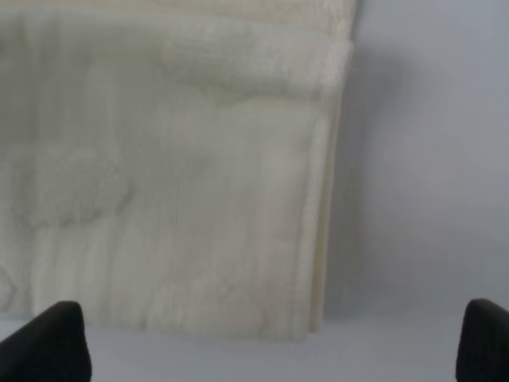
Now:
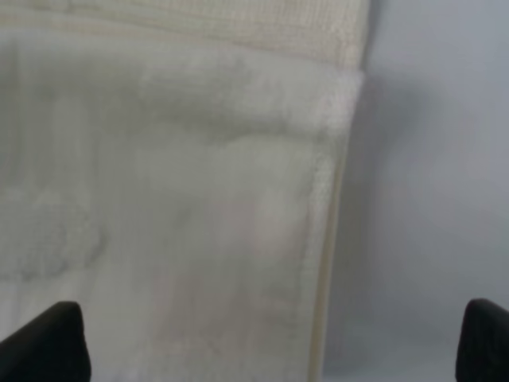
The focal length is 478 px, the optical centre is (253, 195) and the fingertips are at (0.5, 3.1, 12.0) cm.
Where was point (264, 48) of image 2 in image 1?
[267, 19]
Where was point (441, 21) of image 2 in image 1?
out of view
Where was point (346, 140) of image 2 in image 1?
[339, 101]
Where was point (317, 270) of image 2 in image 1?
[317, 216]
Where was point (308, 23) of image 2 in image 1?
[304, 1]
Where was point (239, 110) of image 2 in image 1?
[247, 72]
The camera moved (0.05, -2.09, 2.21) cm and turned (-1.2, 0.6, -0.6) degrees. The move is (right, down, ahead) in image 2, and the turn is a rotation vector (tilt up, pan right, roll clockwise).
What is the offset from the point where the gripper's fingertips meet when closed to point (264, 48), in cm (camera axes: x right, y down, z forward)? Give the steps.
Same point in image 1: (267, 19)
Lens distortion: small
Corrected for the turn = (267, 19) rotated by (1.2, -0.6, 0.6) degrees = (264, 8)
Disparity in y = 8 − 48 = -40 px
Pixels from centre = 8 − 195 = -187 px
Depth = (focal length × move down − pixels from centre × move ahead) ÷ disparity = (478 × (-2.09) − (-187) × 2.21) ÷ (-40) = (-999.02 − (-413.27)) ÷ (-40) = -585.75 ÷ (-40) = 14.6 cm
Right of the camera = (x − centre x) × depth ÷ focal length = (264 − 253) × 14.6 ÷ 478 = 0.3 cm
Down from the camera = (y − centre y) × depth ÷ focal length = (48 − 195) × 14.6 ÷ 478 = -4.5 cm
From the fingertips = (right, down, depth) − fingertips = (0.3, -4.5, 14.6) − (0.5, 3.1, 12.0) = (-0.2, -7.6, 2.6) cm
Would the fingertips close on that exact spot? no
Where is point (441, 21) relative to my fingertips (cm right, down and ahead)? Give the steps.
Same point in image 1: out of view, so can't triangulate
Depth by eye ≈ 14.2 cm
Right of the camera = (x − centre x) × depth ÷ focal length = (441 − 253) × 14.2 ÷ 478 = 5.6 cm
Down from the camera = (y − centre y) × depth ÷ focal length = (21 − 195) × 14.2 ÷ 478 = -5.2 cm
From the fingertips = (right, down, depth) − fingertips = (5.6, -5.2, 14.2) − (0.5, 3.1, 12.0) = (5.1, -8.3, 2.2) cm
Would the fingertips close on that exact spot? no
